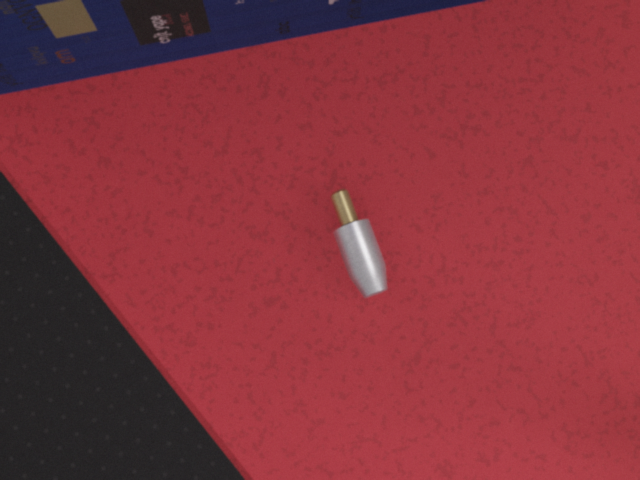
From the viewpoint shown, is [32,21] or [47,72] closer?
[32,21]

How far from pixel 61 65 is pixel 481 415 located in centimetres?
15.8

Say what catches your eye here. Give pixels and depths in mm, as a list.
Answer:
- plug (358,247): 347 mm

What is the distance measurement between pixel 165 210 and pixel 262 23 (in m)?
0.062

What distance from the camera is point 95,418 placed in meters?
1.017

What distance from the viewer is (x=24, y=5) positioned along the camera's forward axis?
0.989 ft

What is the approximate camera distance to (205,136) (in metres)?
0.363

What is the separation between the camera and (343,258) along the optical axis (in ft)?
1.150

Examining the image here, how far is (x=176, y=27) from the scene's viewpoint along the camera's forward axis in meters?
0.338

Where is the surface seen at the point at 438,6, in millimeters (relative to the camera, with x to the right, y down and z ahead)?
(36, -70, 365)

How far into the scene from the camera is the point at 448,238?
358mm

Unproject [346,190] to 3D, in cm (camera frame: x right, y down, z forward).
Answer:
(0.8, -1.4, 35.3)

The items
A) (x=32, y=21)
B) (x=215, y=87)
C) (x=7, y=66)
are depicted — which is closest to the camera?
(x=32, y=21)

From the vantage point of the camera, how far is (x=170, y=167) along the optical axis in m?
0.362

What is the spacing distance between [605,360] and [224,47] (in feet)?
0.477

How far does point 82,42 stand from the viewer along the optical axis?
33.5 cm

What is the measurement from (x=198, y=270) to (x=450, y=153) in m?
0.083
